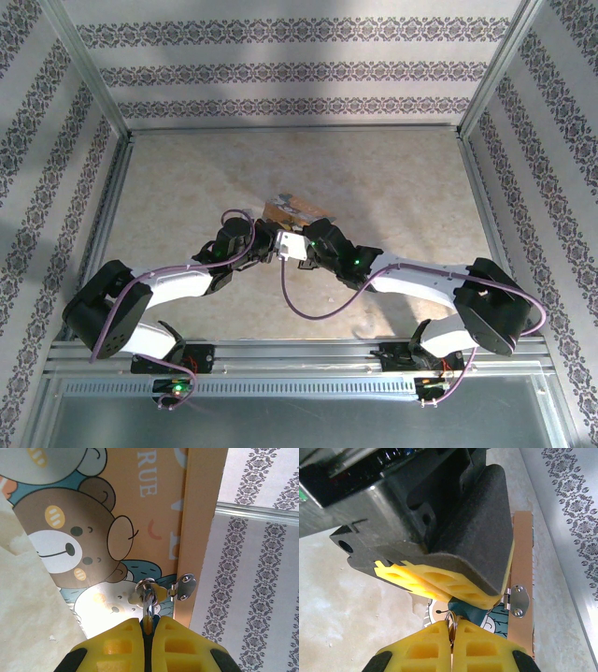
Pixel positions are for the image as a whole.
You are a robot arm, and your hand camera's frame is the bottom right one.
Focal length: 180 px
Please tell me the depth of the surface at (493, 643) as seen from the camera. (in millimetres) Format: JSON
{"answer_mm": 69}

Relative to the camera, is the surface at (426, 653) nearer than the surface at (563, 549)? Format: JSON
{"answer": true}

how far apart the surface at (557, 460) and the surface at (426, 653)
(in millimetres) Format: JSON
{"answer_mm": 618}

Distance of the surface at (313, 584) from the lens (millimetres)? Format: JSON
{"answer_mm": 161}

